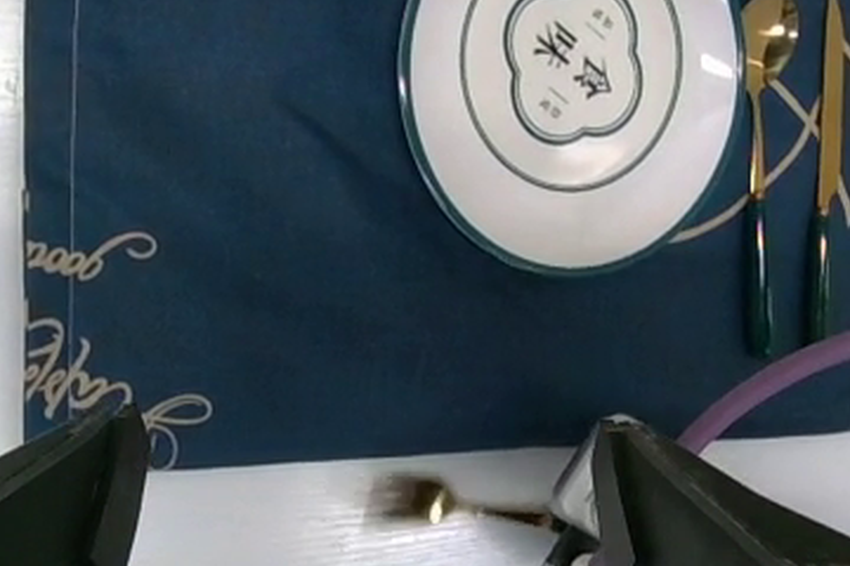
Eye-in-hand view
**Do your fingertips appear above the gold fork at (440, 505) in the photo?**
yes

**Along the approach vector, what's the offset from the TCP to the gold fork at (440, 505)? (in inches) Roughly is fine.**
5 inches

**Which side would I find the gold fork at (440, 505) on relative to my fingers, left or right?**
right

